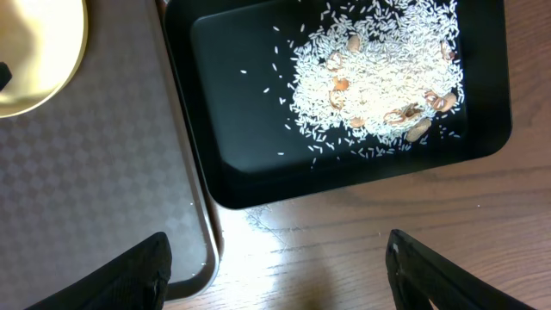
- the black tray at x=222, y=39 lateral position vs fingertips: 4.9 centimetres left
- sideways offset of the round yellow plate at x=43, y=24 from fingertips: 21.3 centimetres left
- the black tray along-axis offset from fingertips: 21.1 centimetres
- fingertips to the round yellow plate along approach axis: 20.7 centimetres
- fingers-to-black tray vertical offset, tool frame: 6.0 centimetres up
